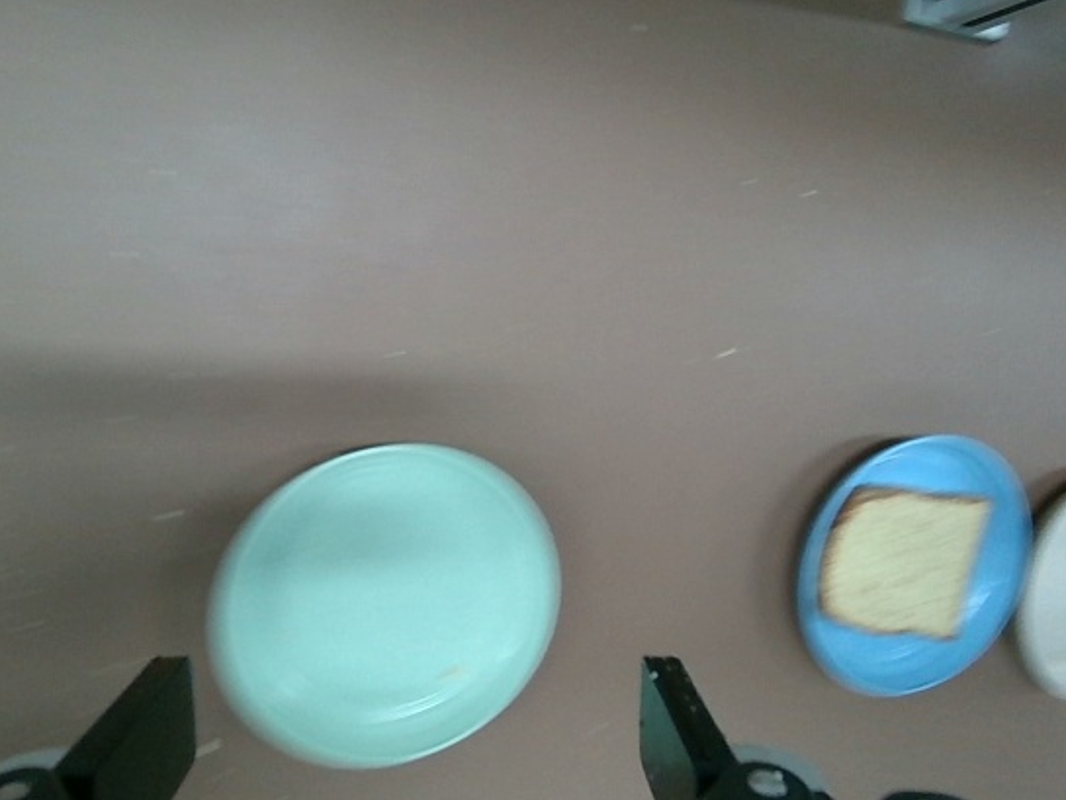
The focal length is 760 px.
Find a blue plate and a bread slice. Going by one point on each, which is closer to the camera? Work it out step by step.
Blue plate: at (885, 666), depth ≈ 57.8 cm
Bread slice: at (902, 548), depth ≈ 51.5 cm
Compare the depths: 51.5 < 57.8
Closer: bread slice
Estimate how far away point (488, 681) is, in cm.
48.0
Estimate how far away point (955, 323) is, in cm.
56.7
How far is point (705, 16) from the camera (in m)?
0.474
